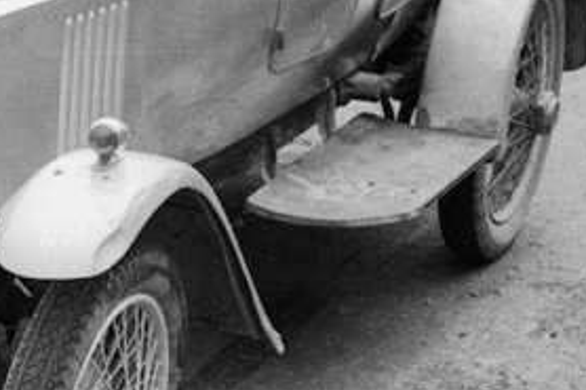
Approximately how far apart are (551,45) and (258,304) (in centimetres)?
221

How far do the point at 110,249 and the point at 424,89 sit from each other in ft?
7.01

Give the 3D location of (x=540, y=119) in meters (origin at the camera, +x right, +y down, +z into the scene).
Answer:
(0.73, -0.22, 6.34)

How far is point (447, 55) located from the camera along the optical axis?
5.86 meters

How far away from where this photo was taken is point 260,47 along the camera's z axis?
17.0ft

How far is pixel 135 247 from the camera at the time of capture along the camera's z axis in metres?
4.18

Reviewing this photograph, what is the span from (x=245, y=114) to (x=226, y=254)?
827mm

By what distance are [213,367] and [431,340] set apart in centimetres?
63

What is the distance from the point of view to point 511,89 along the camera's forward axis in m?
5.90

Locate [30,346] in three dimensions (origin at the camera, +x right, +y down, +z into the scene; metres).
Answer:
(-0.49, 0.28, 3.95)

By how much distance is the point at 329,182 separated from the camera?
17.9ft

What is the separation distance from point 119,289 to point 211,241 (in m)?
0.45

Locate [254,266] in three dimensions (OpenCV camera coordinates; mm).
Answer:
(-111, 203, 6077)

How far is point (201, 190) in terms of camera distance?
4335 mm

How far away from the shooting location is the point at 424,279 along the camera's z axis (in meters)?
6.12

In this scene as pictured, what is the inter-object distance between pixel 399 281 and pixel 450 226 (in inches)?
8.5

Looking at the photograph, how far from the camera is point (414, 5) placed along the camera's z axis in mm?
6188

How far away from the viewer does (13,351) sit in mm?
4139
